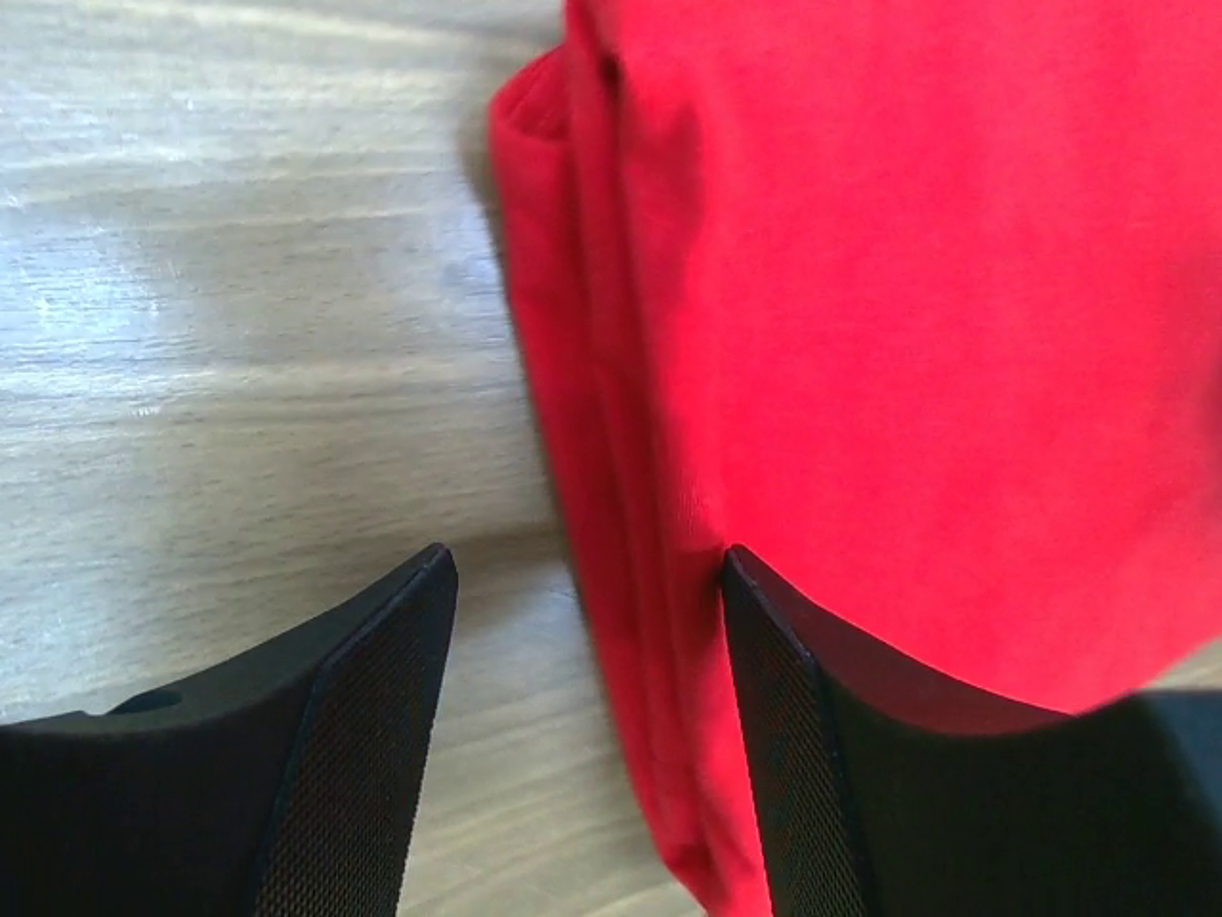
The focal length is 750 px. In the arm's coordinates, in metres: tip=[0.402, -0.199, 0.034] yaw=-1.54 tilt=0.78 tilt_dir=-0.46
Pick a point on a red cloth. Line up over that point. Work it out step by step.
Red cloth: at (867, 268)
Going straight down, the gripper lands at: (555, 539)
Gap right in the picture ≈ 0.075 m
Gap up in the picture ≈ 0.059 m
Picture right, in the arm's axes = (cos(yaw), sin(yaw)) = (cos(-1.54), sin(-1.54)) = (0.031, -1.000)
Picture up, in the arm's axes = (-sin(yaw), cos(yaw)) = (1.000, 0.031)
Move = gap right * picture right + gap up * picture up = 0.075 * (0.031, -1.000) + 0.059 * (1.000, 0.031) = (0.061, -0.073) m
Target = tip + move = (0.402, -0.199) + (0.061, -0.073) = (0.463, -0.272) m
Distance to move = sqrt(0.061^2 + (-0.073)^2) = 0.095 m
Lined up before the move (within 0.02 m)? 0.095 >= 0.02, so no
